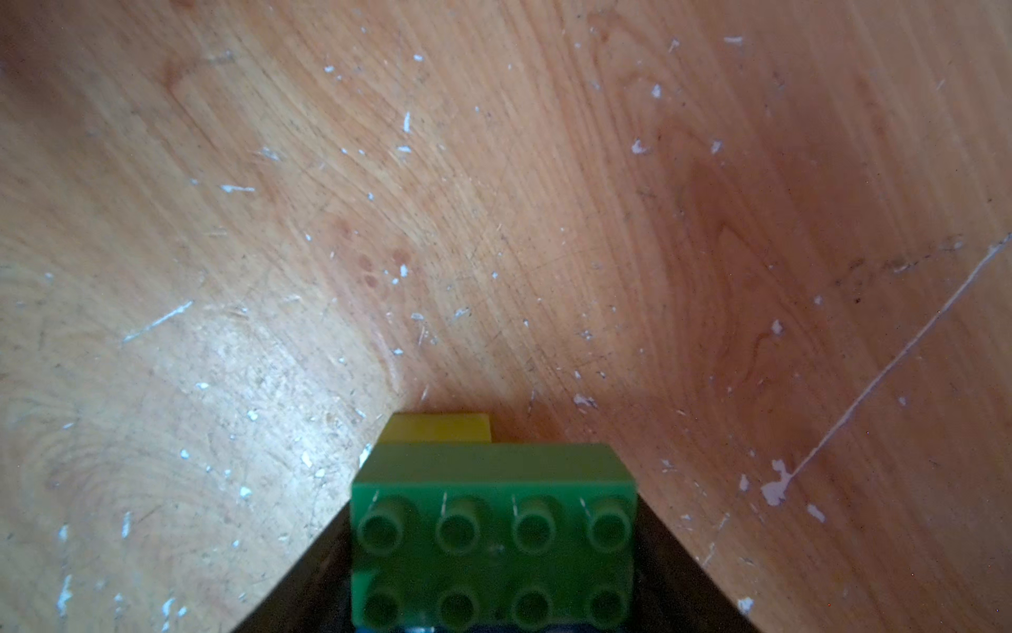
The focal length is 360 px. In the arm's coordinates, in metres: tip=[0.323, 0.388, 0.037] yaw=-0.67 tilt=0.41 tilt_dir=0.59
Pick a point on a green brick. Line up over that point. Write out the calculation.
Green brick: pixel (493, 530)
Where the gripper would land: (498, 513)
Error right in the image ~ -0.004 m
Error up in the image ~ 0.011 m (measured parallel to the ground, though from here the point appears below the landing spot)
Image right, in the arm's axes = (cos(yaw), sin(yaw)) = (cos(-0.67), sin(-0.67)) = (0.784, -0.621)
Image up, in the arm's axes = (-sin(yaw), cos(yaw)) = (0.621, 0.784)
Move = error right * image right + error up * image up = -0.004 * (0.784, -0.621) + 0.011 * (0.621, 0.784) = (0.004, 0.011) m
Goal = tip + move = (0.323, 0.388) + (0.004, 0.011) = (0.327, 0.399) m
Length of the move = sqrt(0.004**2 + 0.011**2) = 0.012 m
Lined up before the move (within 0.02 m)? 0.012 < 0.02, so yes
